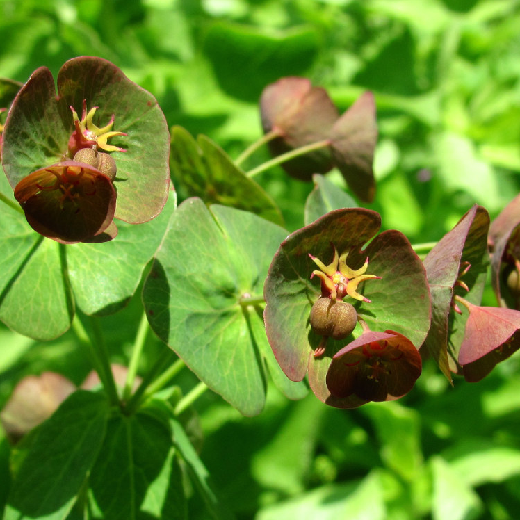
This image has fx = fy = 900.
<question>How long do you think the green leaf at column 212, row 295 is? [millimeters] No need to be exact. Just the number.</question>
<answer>24</answer>
